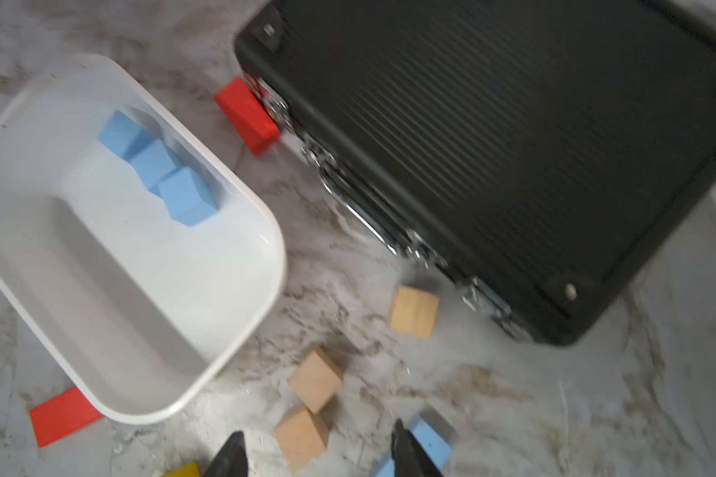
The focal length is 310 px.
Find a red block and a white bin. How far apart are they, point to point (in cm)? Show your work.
Red block: at (67, 412), depth ≈ 23.7 cm
White bin: at (140, 295), depth ≈ 26.8 cm
Difference in the image plane ≈ 9.0 cm
Depth difference = 26.8 - 23.7 = 3.1 cm
Straight-line distance = √(difference in the image plane² + depth difference²) = √(9.0² + 3.1²) = 9.5 cm
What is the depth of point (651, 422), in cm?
22.1
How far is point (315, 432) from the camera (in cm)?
21.5
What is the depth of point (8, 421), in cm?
27.3
